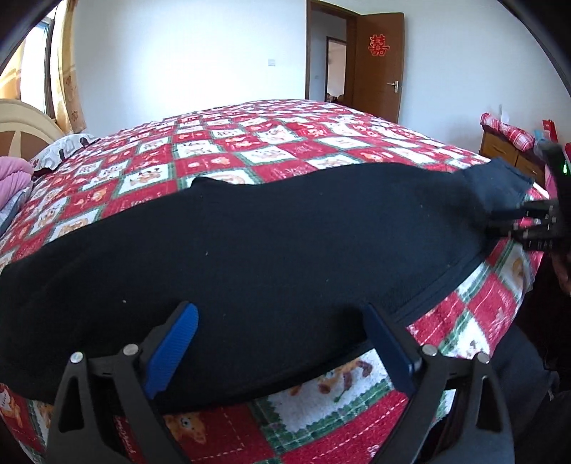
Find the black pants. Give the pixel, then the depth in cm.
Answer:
[249, 243], 15.0 cm

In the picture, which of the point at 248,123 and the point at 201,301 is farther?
the point at 248,123

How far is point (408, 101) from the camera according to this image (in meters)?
1.781

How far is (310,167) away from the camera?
0.947 feet

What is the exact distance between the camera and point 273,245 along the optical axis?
5.92 inches

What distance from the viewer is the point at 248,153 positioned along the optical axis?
343 mm

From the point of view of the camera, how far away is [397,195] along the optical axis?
20.3 cm

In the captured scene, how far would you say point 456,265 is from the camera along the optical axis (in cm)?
14.8

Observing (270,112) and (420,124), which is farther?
(420,124)

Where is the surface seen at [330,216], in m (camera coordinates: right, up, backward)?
(0.042, 0.022, -0.175)

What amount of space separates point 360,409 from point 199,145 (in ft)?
1.576

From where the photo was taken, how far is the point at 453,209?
0.193 meters

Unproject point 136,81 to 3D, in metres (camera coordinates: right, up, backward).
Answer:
(-1.377, 1.570, -1.331)

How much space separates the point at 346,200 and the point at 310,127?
0.407 m

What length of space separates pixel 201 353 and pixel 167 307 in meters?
0.035

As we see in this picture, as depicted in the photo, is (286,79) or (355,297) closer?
(355,297)

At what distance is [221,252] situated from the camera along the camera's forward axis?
14.3 cm

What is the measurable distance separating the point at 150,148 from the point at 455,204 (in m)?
0.593
